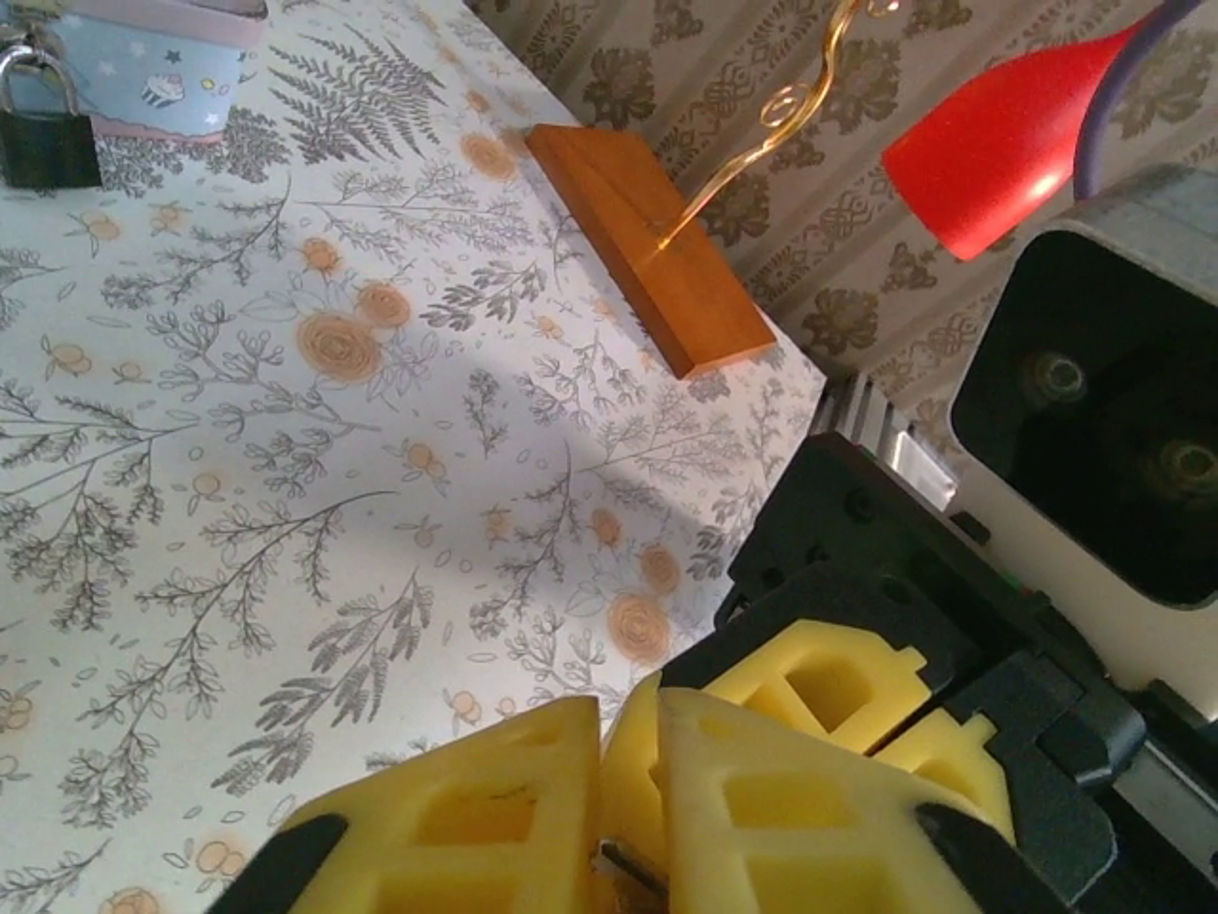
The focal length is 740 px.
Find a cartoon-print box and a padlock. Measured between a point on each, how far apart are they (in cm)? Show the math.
Cartoon-print box: at (155, 65), depth ≈ 31.5 cm
Padlock: at (48, 153), depth ≈ 29.2 cm
Gap across the image ≈ 5.5 cm
Depth gap = 31.5 − 29.2 = 2.3 cm
Total distance = √(gap across the image² + depth gap²) = √(5.5² + 2.3²) = 6.0 cm
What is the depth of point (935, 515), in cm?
13.0
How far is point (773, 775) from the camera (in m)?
0.07
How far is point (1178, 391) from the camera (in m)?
0.09
